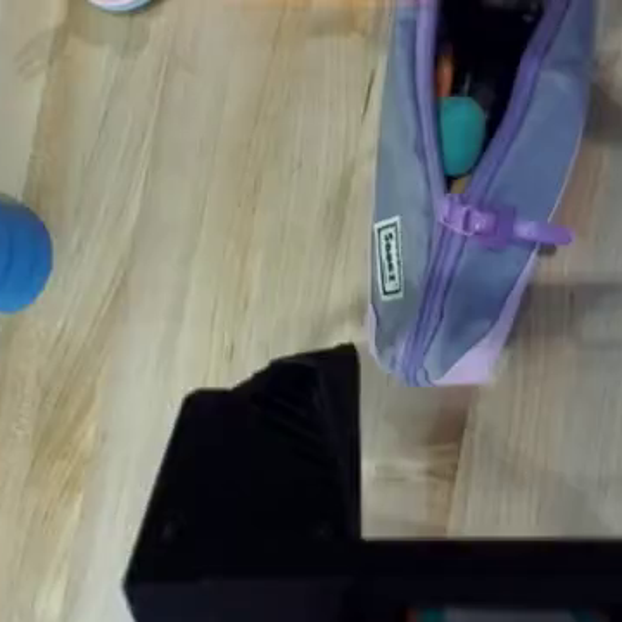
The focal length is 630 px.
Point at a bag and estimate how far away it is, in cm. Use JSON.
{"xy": [455, 241], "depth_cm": 25.9}
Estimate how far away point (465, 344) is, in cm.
30.1
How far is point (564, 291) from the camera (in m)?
0.34
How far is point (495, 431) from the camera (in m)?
0.35
